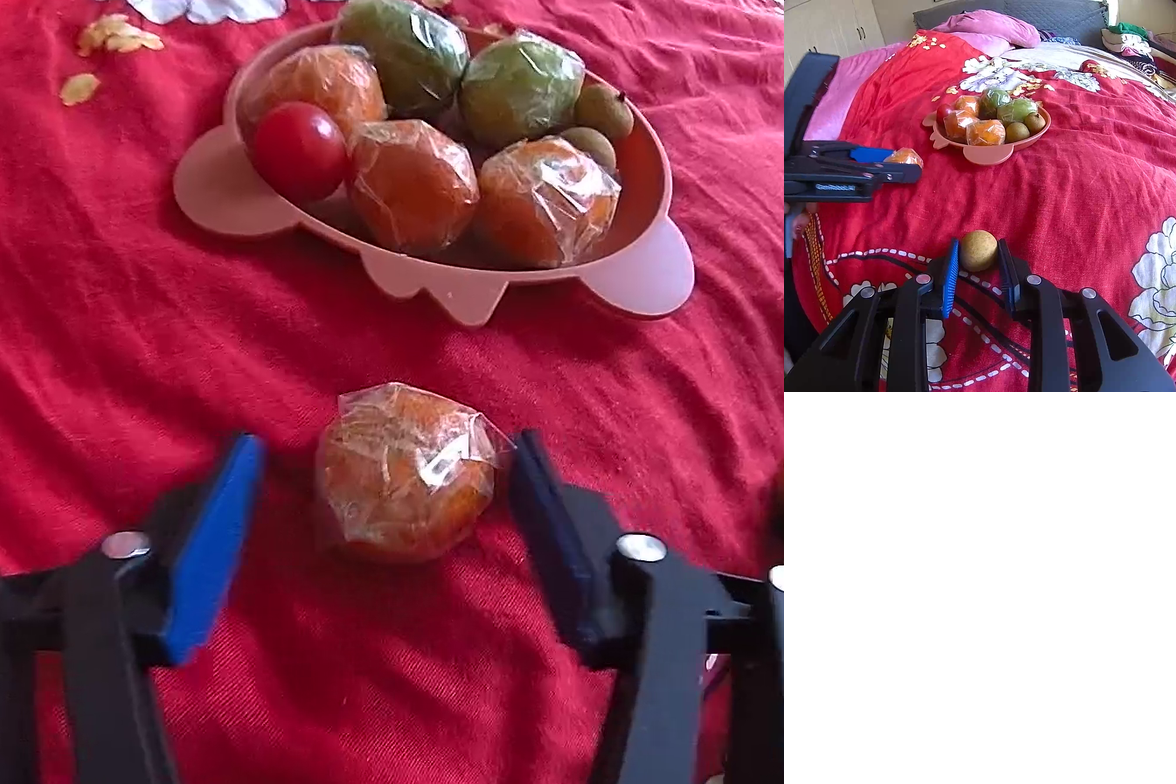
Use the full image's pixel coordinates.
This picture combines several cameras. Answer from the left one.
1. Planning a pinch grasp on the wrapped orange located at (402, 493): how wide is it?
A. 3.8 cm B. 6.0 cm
A
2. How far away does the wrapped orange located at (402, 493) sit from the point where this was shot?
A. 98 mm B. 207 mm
A
